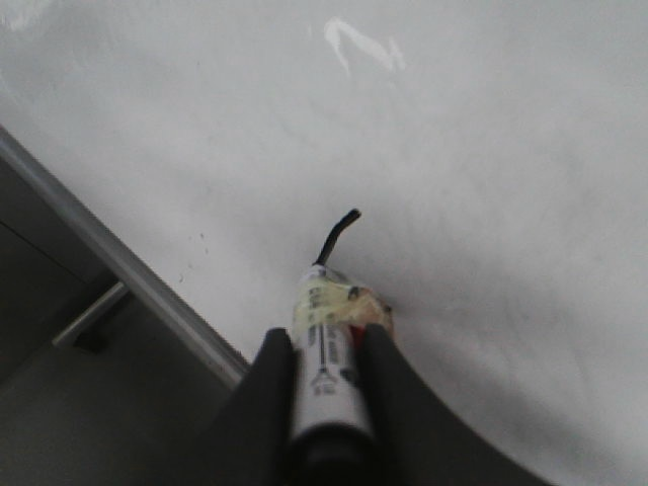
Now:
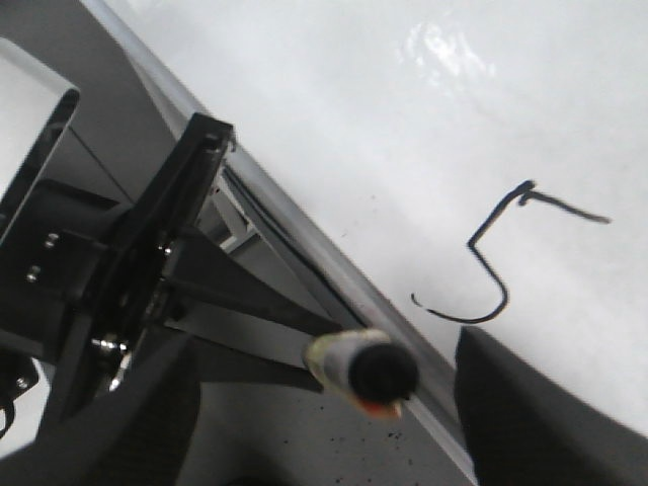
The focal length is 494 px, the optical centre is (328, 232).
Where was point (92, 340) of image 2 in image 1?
moved
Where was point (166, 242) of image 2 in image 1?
moved
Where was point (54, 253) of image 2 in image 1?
moved
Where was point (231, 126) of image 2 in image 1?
moved
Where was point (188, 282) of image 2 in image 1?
moved
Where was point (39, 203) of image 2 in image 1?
moved
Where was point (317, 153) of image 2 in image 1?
[137, 185]
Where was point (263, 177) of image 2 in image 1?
[88, 217]
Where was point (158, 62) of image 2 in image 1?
out of view
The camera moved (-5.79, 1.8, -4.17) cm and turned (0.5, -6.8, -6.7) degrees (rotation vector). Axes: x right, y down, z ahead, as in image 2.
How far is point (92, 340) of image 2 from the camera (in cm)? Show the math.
Match in image 1: it moved, so can't triangulate
Depth by eye ~ 16.7 cm
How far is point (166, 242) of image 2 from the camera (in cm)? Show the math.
Match in image 1: it moved, so can't triangulate
Depth by eye ~ 19.2 cm
